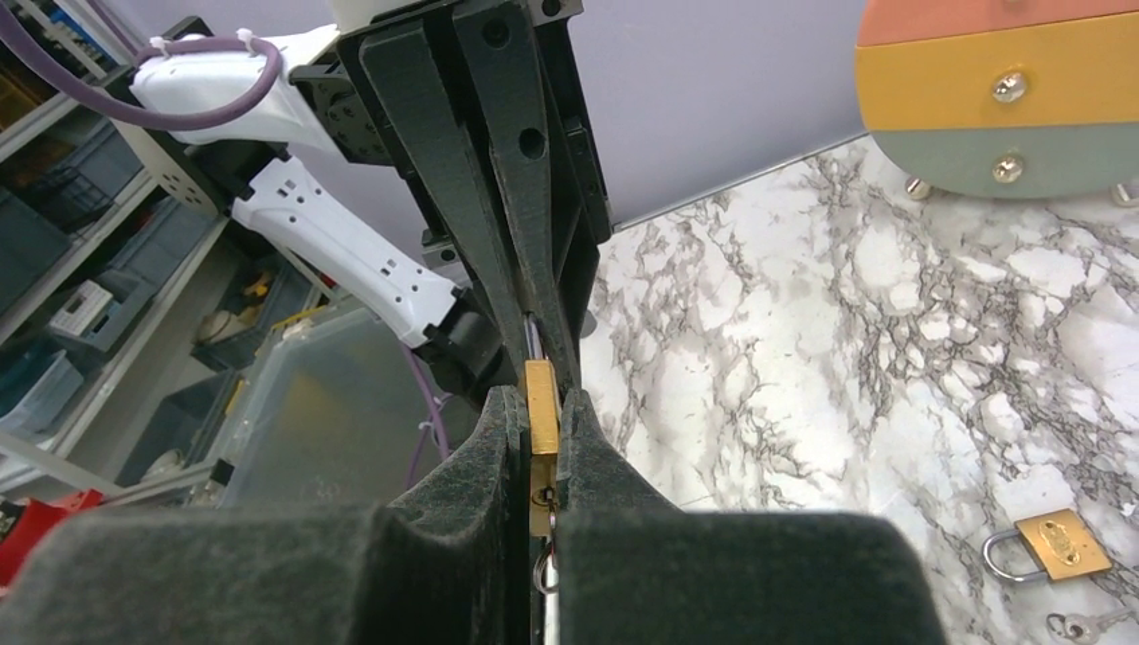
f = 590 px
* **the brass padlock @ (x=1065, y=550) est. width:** 1.5in
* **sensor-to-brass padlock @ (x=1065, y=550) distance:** 13.4in
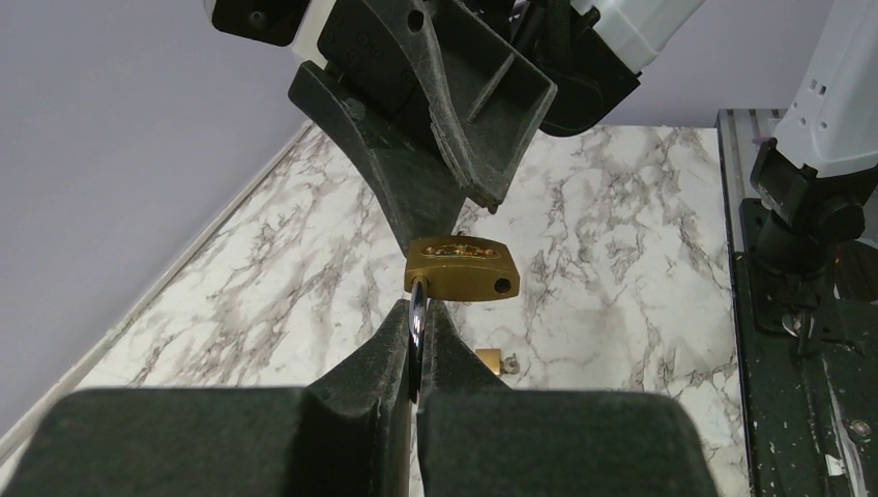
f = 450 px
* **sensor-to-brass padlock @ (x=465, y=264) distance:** 5.6in
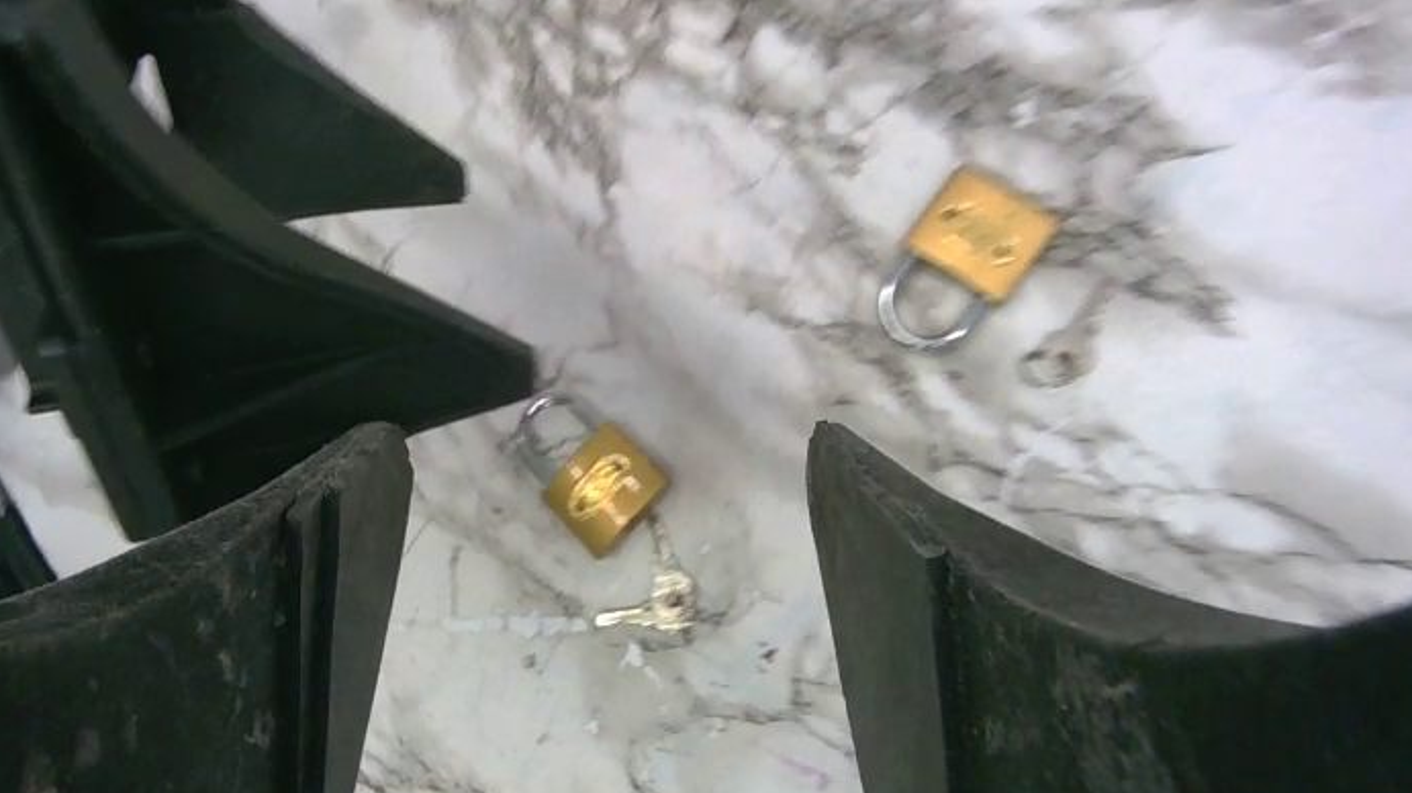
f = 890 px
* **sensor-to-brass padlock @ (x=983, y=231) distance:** 10.9in
